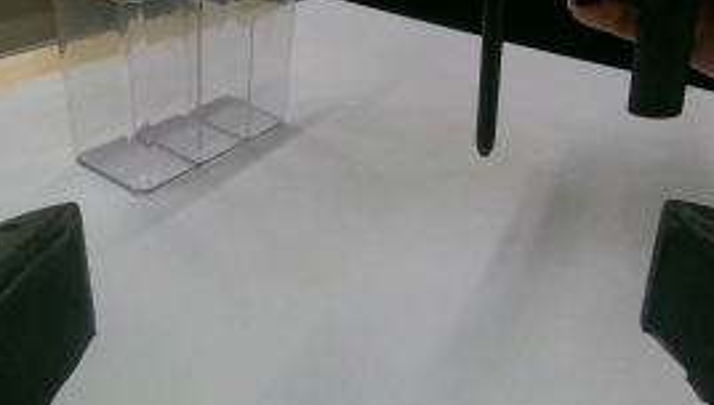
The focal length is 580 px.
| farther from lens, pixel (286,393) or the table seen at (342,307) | the table seen at (342,307) |
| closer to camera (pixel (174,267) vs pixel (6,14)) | pixel (174,267) |
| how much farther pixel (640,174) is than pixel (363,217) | 3.4 inches |
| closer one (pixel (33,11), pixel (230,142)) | pixel (230,142) |
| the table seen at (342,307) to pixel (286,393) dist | 2.0 inches |
